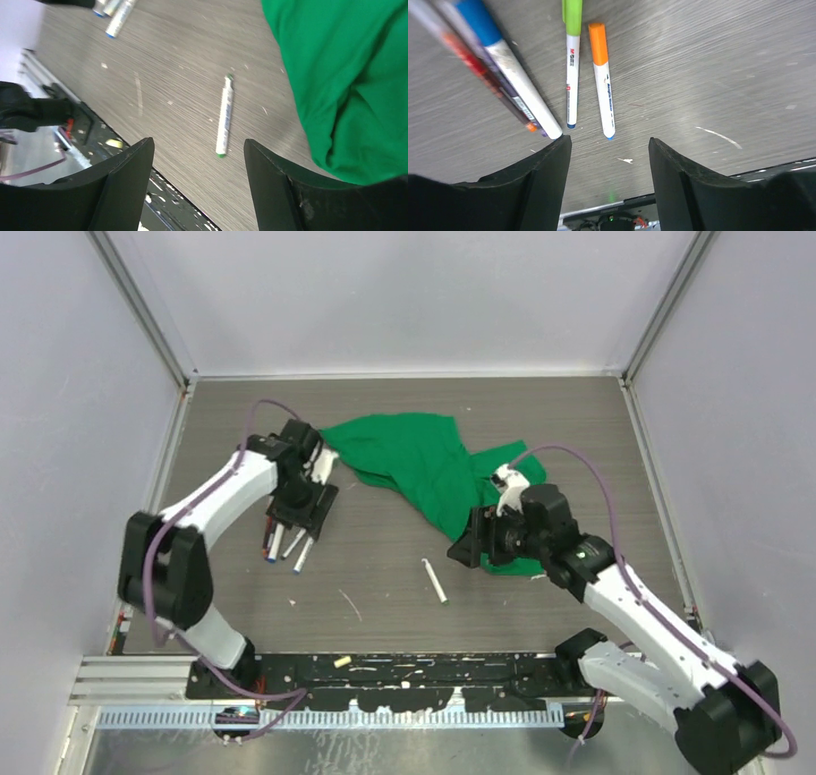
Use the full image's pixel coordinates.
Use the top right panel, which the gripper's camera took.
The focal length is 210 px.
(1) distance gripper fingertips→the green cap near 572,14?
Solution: Around 9.2 centimeters.
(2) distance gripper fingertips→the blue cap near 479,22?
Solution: Around 12.2 centimeters.
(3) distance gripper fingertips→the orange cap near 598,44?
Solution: Around 7.4 centimeters.
